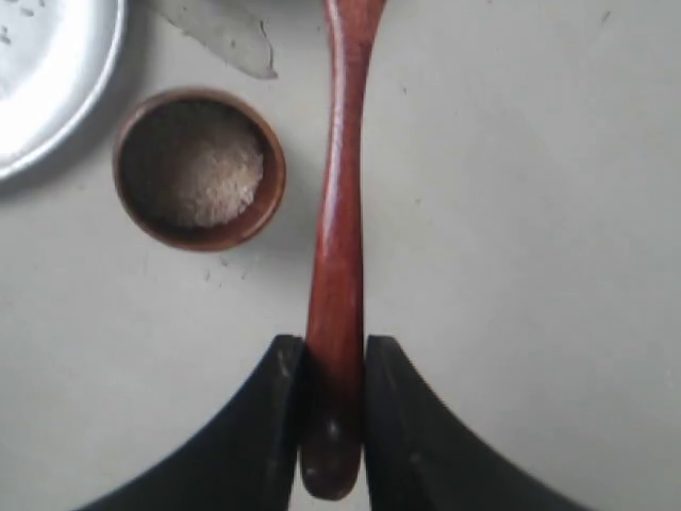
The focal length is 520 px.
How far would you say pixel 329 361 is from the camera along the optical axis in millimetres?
110

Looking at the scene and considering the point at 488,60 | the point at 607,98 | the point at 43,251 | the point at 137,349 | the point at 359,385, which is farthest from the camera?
the point at 607,98

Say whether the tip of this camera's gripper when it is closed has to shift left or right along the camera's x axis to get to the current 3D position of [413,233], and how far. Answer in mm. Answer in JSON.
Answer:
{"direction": "right", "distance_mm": 46}

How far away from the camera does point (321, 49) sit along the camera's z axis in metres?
0.29

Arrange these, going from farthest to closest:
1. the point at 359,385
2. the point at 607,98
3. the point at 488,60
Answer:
the point at 607,98
the point at 488,60
the point at 359,385

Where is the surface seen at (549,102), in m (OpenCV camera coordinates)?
(0.133, -0.083, 0.333)

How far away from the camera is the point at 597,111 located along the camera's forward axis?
1.127ft

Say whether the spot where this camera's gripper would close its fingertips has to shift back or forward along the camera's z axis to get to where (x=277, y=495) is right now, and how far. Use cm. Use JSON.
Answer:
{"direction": "back", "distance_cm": 5.0}

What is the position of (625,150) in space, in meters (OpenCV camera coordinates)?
(0.192, -0.056, 0.355)

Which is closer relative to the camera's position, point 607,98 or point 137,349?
point 137,349

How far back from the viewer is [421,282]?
332mm

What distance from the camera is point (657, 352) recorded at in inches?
15.63

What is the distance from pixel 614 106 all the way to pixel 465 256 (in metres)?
0.14

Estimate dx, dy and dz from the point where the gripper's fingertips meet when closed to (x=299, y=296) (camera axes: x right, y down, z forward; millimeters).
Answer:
(-23, 5, 191)

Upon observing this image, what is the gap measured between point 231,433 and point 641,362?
0.40m

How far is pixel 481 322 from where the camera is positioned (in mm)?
349

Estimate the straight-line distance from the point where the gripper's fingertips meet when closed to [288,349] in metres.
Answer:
0.02

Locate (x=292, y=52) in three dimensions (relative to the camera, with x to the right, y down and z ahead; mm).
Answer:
(-25, -98, 285)

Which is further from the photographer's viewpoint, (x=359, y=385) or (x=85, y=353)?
(x=85, y=353)

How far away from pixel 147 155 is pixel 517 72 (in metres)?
0.22

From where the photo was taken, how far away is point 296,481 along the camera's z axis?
0.34 meters

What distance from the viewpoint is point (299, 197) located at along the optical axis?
0.30 meters

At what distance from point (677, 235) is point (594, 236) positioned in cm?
7.2

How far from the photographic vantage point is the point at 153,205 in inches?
9.65

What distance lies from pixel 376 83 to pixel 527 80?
9.8cm

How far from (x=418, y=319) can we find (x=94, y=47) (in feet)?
0.78

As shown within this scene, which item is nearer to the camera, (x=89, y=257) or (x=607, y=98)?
(x=89, y=257)
